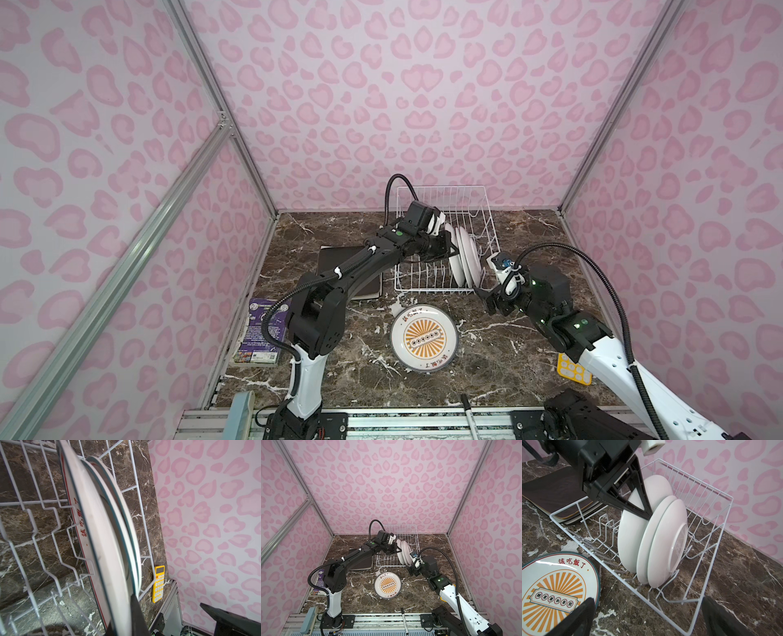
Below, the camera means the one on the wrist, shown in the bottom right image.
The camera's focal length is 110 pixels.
To reach the outermost plate at pixel (629, 543), how far do I go left or right, up or down, forward or back?
1) left 2.8 cm; up 0.1 cm; forward 9.8 cm 2) right 2.8 cm; up 0.1 cm; forward 9.8 cm
Answer: 1
